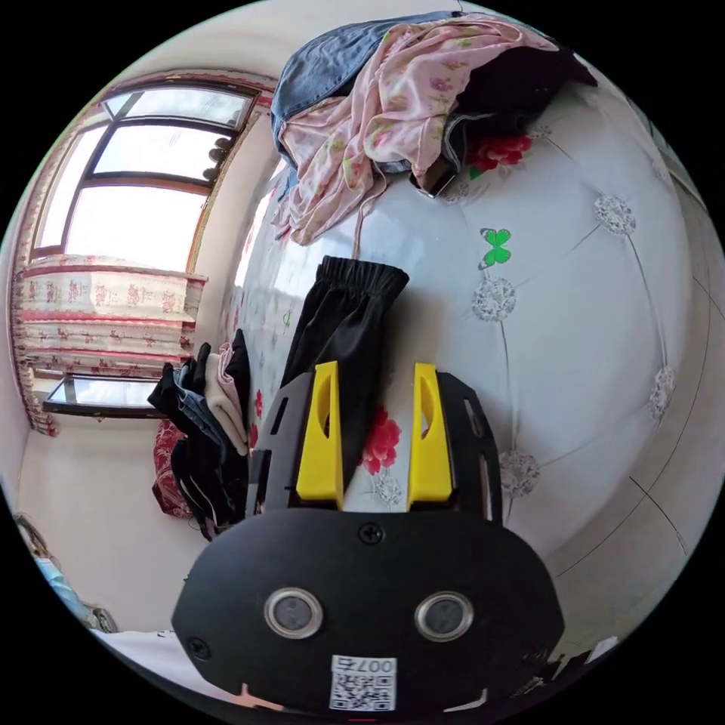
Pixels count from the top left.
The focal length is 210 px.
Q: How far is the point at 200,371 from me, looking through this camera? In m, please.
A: about 0.574 meters
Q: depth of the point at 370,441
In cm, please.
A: about 21.7 centimeters
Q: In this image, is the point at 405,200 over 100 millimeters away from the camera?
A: yes
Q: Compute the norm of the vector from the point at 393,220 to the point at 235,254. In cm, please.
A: about 175.1 centimeters
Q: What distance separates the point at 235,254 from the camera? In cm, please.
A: about 136.9 centimeters
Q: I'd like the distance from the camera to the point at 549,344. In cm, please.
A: about 10.1 centimeters
